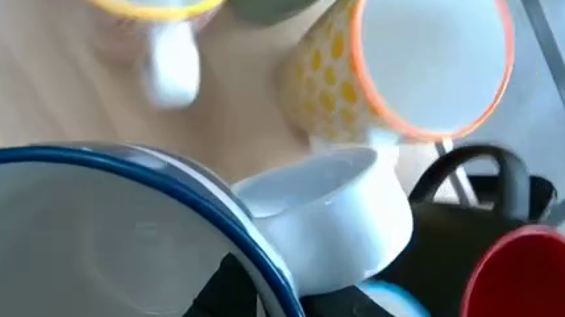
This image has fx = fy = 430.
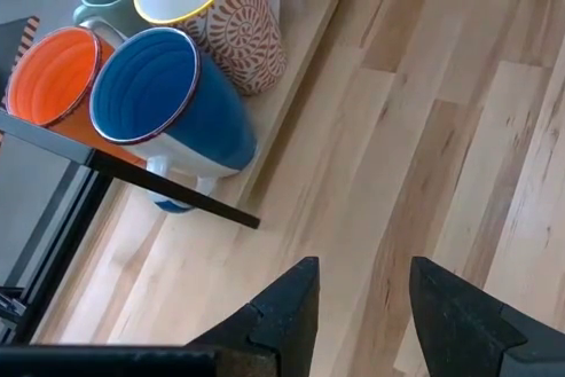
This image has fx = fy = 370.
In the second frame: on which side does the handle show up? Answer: left
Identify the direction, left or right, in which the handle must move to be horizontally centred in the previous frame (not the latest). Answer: right
